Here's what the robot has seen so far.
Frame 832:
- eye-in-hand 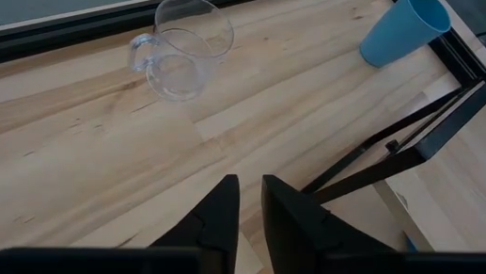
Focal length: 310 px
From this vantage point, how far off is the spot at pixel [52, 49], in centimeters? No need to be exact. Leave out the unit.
29
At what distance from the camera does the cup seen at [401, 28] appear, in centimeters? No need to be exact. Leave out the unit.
44
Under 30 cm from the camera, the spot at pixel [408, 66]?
no
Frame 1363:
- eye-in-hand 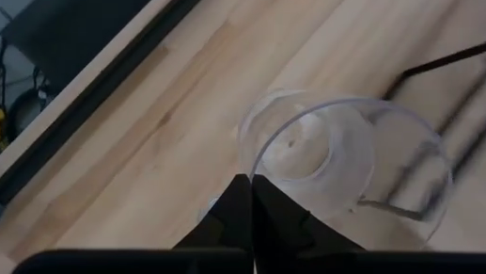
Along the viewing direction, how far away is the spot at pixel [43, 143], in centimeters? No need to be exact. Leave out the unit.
31
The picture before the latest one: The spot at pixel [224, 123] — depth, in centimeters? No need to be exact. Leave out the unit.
34
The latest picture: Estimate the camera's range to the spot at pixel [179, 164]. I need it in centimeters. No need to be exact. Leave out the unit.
35
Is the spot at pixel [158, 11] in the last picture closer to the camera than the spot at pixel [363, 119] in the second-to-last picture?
yes
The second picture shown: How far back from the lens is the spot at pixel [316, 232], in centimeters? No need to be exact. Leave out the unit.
7
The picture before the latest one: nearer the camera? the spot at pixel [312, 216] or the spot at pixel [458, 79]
spot at pixel [312, 216]
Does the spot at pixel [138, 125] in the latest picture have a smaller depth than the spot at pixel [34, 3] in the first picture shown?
yes
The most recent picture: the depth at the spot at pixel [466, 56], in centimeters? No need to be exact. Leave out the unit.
33
